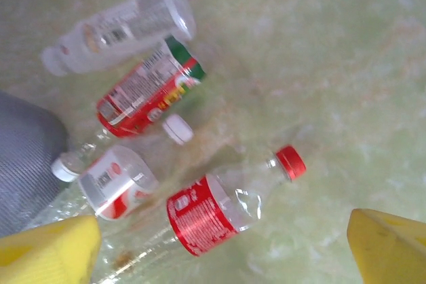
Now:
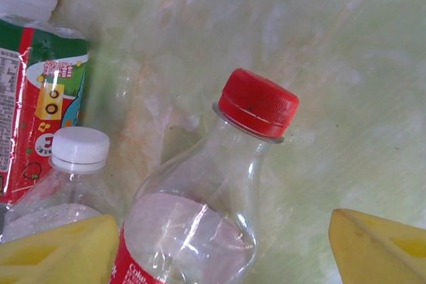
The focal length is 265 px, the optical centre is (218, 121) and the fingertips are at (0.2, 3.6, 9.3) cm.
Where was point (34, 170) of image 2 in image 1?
[139, 124]
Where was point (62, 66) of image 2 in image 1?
[192, 83]
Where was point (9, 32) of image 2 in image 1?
[186, 55]
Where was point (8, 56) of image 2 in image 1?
[176, 65]
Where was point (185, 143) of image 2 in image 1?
[230, 157]
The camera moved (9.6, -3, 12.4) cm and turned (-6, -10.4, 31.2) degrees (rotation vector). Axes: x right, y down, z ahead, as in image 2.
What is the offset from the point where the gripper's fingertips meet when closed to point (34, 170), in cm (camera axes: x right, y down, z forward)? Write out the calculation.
Same point in image 1: (139, 124)
Lens distortion: small
Without the rotation = (139, 124) rotated by (6, 10.4, -31.2) degrees = (192, 124)
Shift in x = 192 - 34 = 158 px
Pixels from centre = 192 - 218 = -26 px
Depth = (focal length * move right - pixels from centre * move ahead) / shift = (265 * 9.6 - (-26) * 12.4) / 158 = (2544 - (-322.4)) / 158 = 2866.4 / 158 = 18.1 cm
Right of the camera = (x - centre x) * depth / focal length = (34 - 218) * 18.1 / 265 = -12.6 cm
Down from the camera = (y - centre y) * depth / focal length = (170 - 121) * 18.1 / 265 = 3.3 cm
Offset = (right, down, depth) - fingertips = (-12.6, 3.3, 18.1) - (0.2, 3.6, 9.3) = (-12.8, -0.3, 8.8) cm
Between the fingers? no
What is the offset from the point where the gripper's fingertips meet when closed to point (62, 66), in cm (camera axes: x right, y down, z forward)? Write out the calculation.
Same point in image 1: (192, 83)
Lens distortion: small
Without the rotation = (192, 83) rotated by (6, 10.4, -31.2) degrees = (214, 62)
Shift in x = 214 - 62 = 152 px
Pixels from centre = 214 - 218 = -4 px
Depth = (focal length * move right - pixels from centre * move ahead) / shift = (265 * 9.6 - (-4) * 12.4) / 152 = (2544 - (-49.6)) / 152 = 2593.6 / 152 = 17.1 cm
Right of the camera = (x - centre x) * depth / focal length = (62 - 218) * 17.1 / 265 = -10.1 cm
Down from the camera = (y - centre y) * depth / focal length = (66 - 121) * 17.1 / 265 = -3.5 cm
Offset = (right, down, depth) - fingertips = (-10.1, -3.5, 17.1) - (0.2, 3.6, 9.3) = (-10.3, -7.1, 7.8) cm
Between the fingers? no
